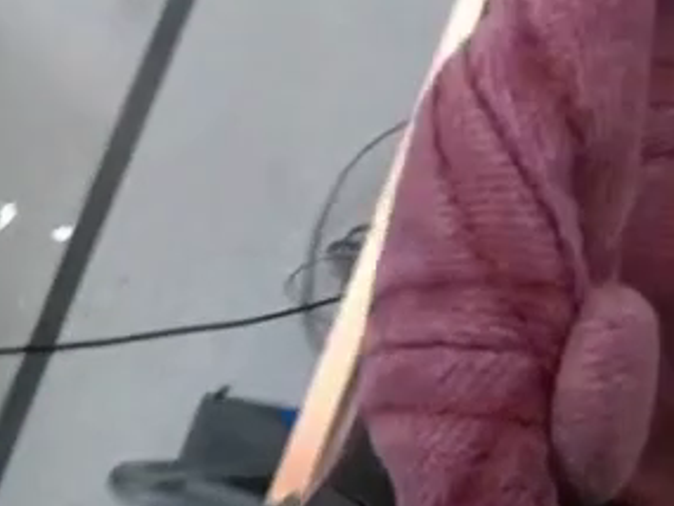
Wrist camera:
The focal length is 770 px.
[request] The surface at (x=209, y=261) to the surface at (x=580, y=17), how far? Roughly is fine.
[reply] Estimated: 53 in.
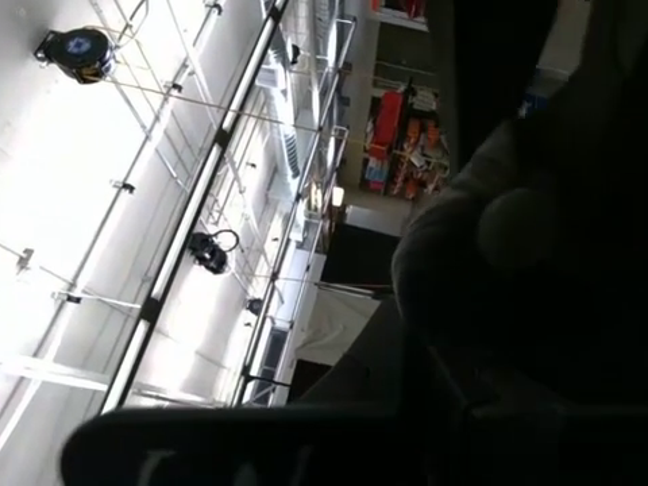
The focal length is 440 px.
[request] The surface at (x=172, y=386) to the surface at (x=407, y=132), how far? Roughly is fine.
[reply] Estimated: 124 in.
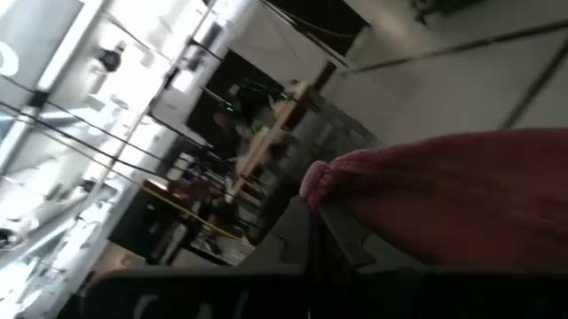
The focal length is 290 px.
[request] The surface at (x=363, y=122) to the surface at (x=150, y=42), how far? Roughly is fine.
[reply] Estimated: 116 in.
